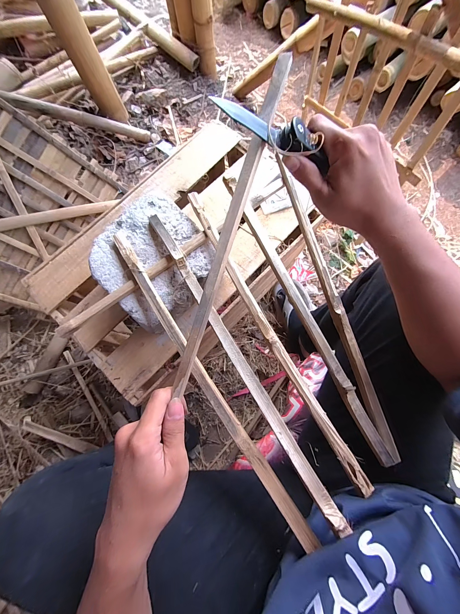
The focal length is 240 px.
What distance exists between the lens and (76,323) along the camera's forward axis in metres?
0.381

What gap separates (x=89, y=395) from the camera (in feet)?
2.491

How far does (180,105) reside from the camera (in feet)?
3.503

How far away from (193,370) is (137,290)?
16.5 cm

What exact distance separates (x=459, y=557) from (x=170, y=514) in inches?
9.20

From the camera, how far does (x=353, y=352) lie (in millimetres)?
363

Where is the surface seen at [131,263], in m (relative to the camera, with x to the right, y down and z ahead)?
(-0.161, -0.072, 0.390)

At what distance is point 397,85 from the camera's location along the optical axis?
1.859 feet

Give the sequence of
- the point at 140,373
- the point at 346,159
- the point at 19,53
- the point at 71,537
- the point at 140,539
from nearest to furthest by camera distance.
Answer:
the point at 140,539
the point at 346,159
the point at 71,537
the point at 140,373
the point at 19,53

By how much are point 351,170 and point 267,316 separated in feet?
2.060

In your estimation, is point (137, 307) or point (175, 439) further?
point (137, 307)

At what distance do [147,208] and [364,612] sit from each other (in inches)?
22.29

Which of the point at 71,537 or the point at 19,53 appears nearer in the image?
the point at 71,537

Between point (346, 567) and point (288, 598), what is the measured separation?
0.080m

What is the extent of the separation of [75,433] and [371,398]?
81.2cm

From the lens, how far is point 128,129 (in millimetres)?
982

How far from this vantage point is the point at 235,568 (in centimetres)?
30.9

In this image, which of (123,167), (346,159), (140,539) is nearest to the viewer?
(140,539)

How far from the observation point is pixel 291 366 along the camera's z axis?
34.6 centimetres

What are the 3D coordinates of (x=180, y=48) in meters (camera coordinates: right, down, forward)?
(-0.222, -1.149, 1.058)

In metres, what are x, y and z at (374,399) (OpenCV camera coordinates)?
(0.214, 0.136, 0.351)

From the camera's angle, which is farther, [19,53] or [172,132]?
[19,53]

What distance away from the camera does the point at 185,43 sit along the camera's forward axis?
40.55 inches
